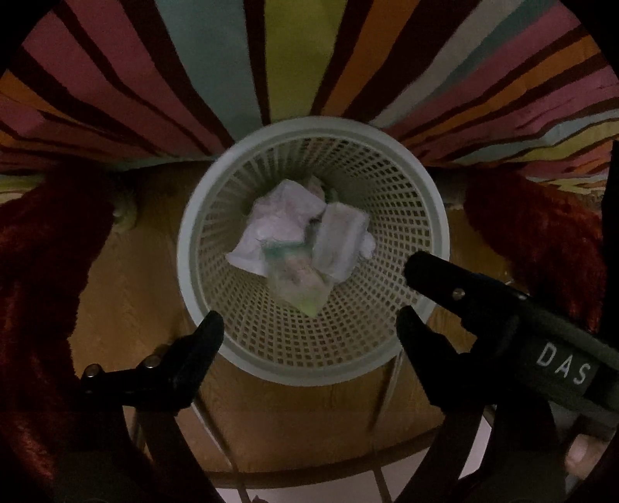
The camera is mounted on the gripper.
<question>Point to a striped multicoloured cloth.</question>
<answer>x=271, y=58</answer>
